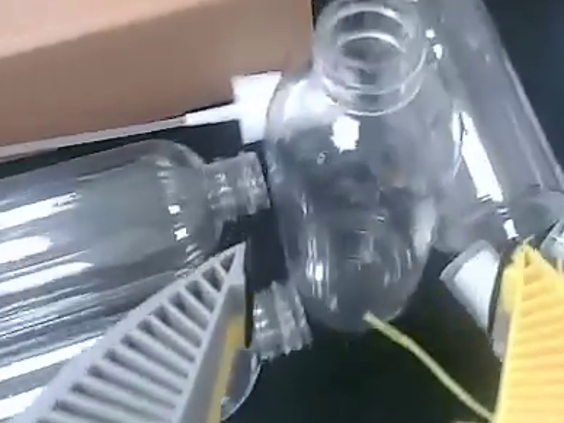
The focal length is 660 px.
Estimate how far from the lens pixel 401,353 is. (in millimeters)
Approximately 201 millimeters.
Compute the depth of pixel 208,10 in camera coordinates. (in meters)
Approximately 0.186 meters.
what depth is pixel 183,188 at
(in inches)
It's roughly 7.4 inches from the lens.
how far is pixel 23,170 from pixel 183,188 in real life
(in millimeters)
About 71 millimeters.
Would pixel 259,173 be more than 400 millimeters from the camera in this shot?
no
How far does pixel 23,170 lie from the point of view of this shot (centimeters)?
The depth is 22.8 centimeters.
